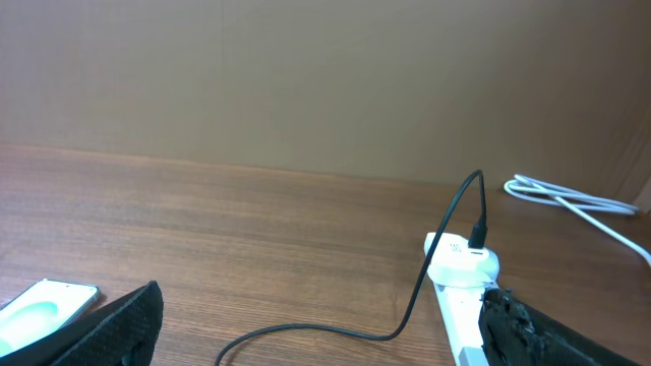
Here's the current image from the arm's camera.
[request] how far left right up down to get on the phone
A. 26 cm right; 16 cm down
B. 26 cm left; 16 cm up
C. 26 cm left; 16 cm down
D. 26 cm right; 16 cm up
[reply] C
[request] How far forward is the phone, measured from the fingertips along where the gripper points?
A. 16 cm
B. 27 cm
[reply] A
